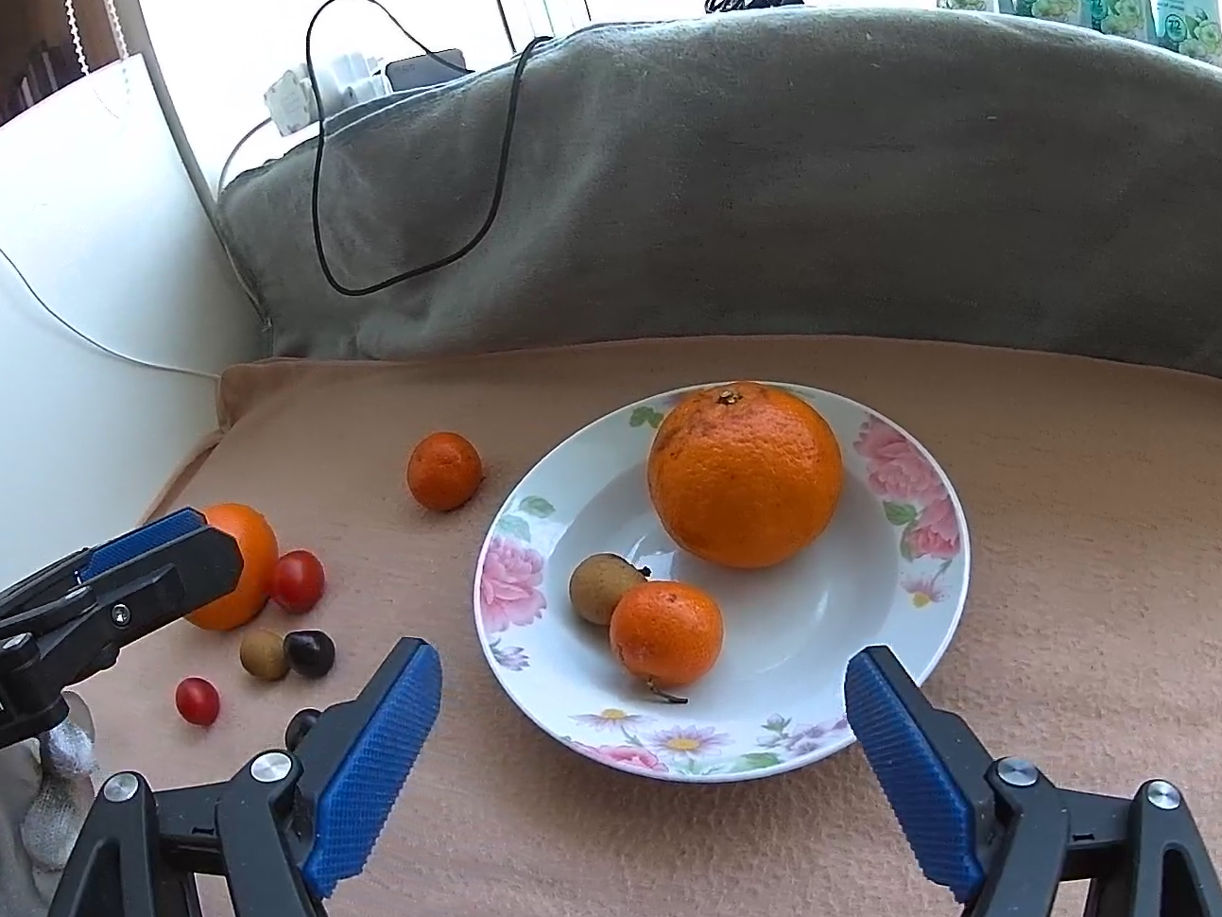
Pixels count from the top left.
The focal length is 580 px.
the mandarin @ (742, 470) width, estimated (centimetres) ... 7
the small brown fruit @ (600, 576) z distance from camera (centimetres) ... 21
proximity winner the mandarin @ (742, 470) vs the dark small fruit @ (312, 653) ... mandarin
